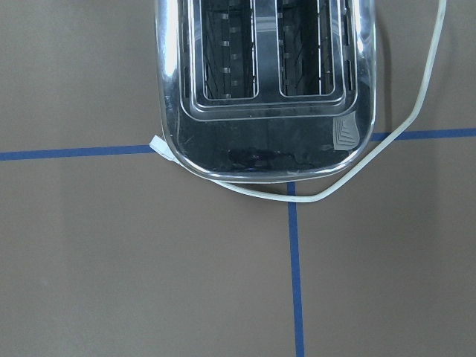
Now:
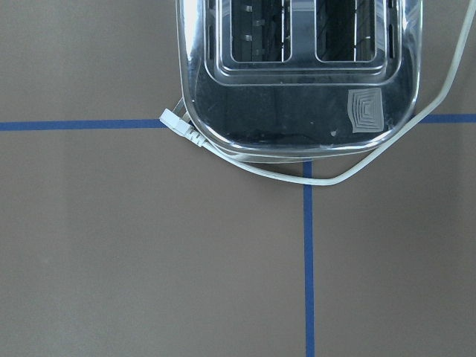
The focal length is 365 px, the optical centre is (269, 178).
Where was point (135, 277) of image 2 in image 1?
[130, 295]
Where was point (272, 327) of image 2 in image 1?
[262, 340]
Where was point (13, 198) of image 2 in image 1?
[13, 223]
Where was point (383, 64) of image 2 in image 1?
[342, 96]
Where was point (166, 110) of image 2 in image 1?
[155, 136]
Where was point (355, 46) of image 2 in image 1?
[320, 78]
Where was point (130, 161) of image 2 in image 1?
[123, 185]
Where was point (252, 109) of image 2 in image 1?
[224, 141]
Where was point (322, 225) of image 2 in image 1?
[307, 240]
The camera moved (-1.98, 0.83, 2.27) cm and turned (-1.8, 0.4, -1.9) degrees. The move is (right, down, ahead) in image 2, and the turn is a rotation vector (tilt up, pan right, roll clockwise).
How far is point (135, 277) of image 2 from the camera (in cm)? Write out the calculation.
Match in image 1: (130, 295)
Lens distortion: small
Corrected for the turn = (130, 295) rotated by (1.8, -0.4, 1.9) degrees = (125, 278)
Shift in x = 125 - 135 = -10 px
Pixels from centre = 125 - 269 = -144 px
Depth = (focal length * move right - pixels from centre * move ahead) / shift = (365 * (-1.98) - (-144) * 2.27) / (-10) = (-722.7 - (-326.88)) / (-10) = -395.82 / (-10) = 39.6 cm
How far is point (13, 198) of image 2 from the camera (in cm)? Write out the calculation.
Match in image 1: (13, 223)
Lens distortion: small
Corrected for the turn = (13, 223) rotated by (1.8, -0.4, 1.9) degrees = (9, 203)
Shift in y = 203 - 198 = 5 px, too small to triangulate
Depth ≈ 39.7 cm
